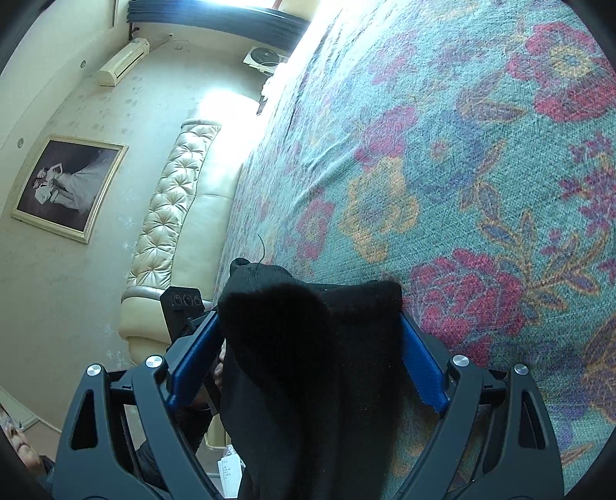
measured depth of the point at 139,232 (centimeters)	135.2
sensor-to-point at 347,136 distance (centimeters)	22.5
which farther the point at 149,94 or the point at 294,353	point at 149,94
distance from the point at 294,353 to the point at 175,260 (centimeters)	132.2
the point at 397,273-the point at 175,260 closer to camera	point at 397,273
